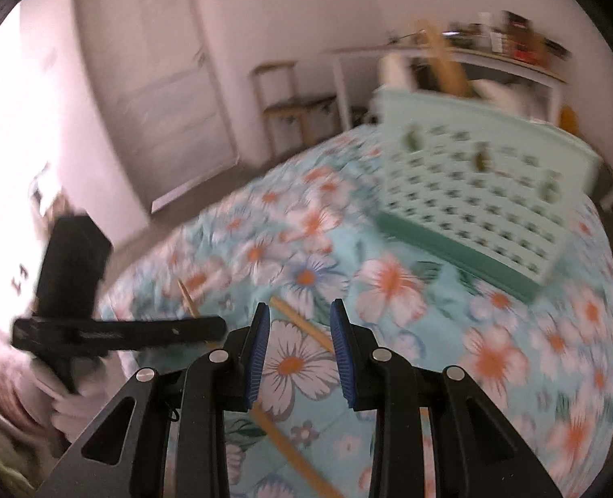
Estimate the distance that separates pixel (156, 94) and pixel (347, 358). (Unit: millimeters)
1826 mm
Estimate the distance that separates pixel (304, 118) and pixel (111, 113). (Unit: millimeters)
1244 mm
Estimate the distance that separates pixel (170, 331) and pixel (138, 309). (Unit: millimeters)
118 mm
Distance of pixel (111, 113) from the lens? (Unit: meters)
1.035 m
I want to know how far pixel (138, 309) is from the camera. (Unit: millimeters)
219 mm
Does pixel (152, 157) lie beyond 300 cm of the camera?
no
